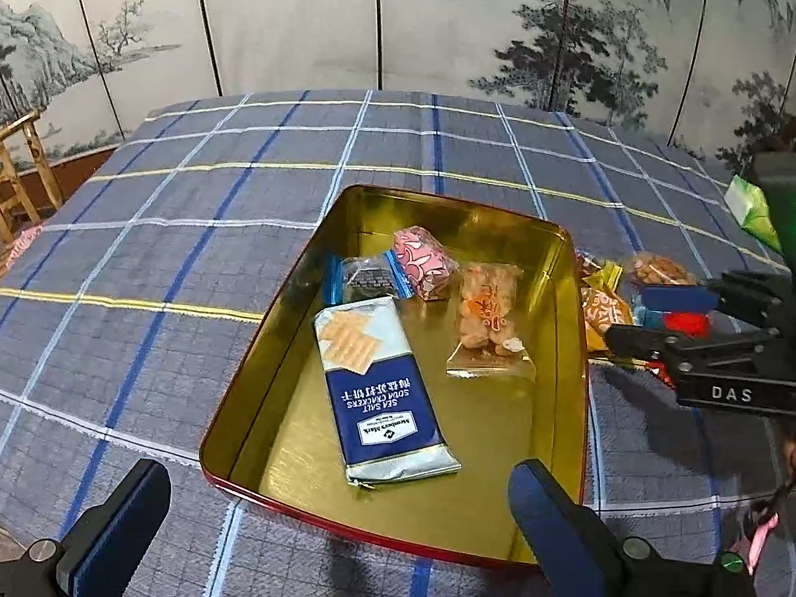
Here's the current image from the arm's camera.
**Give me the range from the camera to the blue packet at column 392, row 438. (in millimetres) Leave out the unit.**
206

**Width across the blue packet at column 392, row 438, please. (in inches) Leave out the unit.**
2.1

